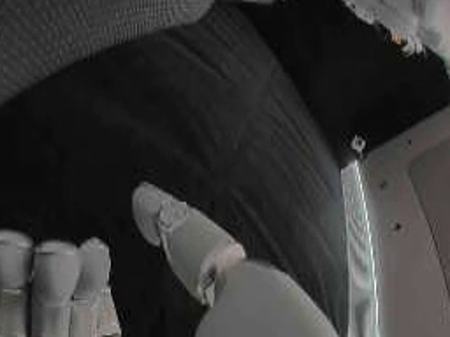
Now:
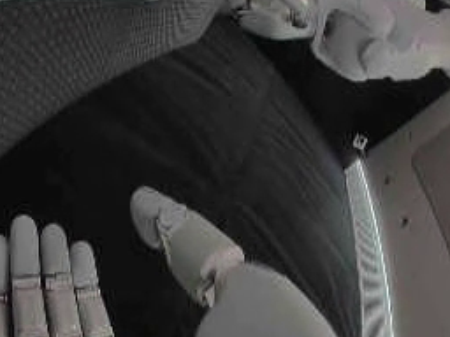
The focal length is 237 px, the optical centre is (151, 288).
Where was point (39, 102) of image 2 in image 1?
[26, 67]
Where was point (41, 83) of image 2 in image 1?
[28, 47]
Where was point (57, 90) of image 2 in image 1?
[45, 56]
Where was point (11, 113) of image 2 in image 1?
out of view
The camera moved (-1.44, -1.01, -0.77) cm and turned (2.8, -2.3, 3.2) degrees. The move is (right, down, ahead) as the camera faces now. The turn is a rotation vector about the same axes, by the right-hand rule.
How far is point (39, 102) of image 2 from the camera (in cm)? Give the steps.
Match in image 1: (26, 67)
Lens distortion: too large to triangulate
Depth ≈ 22.7 cm
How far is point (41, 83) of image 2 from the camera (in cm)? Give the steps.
Match in image 1: (28, 47)
Lens distortion: too large to triangulate
Depth ≈ 20.7 cm
